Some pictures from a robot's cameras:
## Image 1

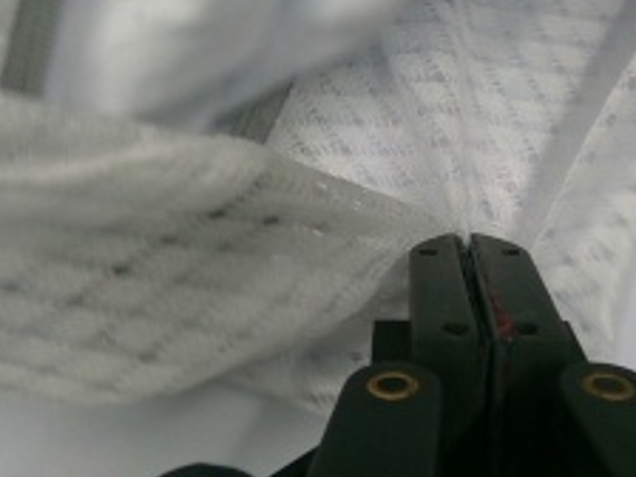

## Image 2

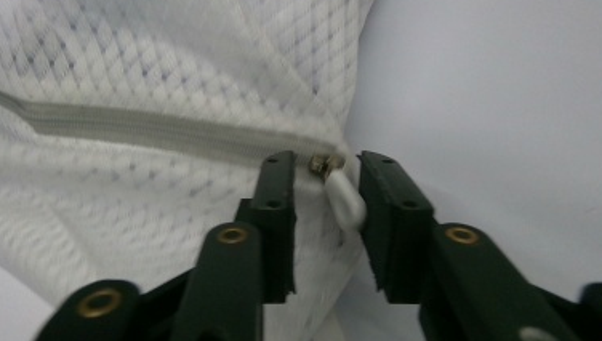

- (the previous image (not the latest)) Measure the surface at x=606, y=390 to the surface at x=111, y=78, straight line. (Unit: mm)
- The real-world distance between the surface at x=606, y=390 and the surface at x=111, y=78 is approximately 99 millimeters.
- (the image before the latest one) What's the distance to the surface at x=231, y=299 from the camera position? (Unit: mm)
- The distance between the lens and the surface at x=231, y=299 is 110 millimeters.
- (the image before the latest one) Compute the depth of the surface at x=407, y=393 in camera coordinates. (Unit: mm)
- The surface at x=407, y=393 is at a depth of 69 millimeters.
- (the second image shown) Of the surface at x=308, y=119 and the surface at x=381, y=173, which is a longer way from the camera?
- Depth comparison of the surface at x=308, y=119 and the surface at x=381, y=173: the farther is the surface at x=308, y=119.
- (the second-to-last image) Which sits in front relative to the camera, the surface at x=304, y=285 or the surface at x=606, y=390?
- Looking at the surface at x=304, y=285 and the surface at x=606, y=390, the camera sits closer to the surface at x=606, y=390.
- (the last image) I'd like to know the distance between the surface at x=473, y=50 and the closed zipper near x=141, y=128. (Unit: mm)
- The closed zipper near x=141, y=128 lies at a distance from the surface at x=473, y=50 of about 157 millimeters.
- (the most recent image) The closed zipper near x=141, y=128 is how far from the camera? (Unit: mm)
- The closed zipper near x=141, y=128 has a depth from the camera of 133 millimeters.
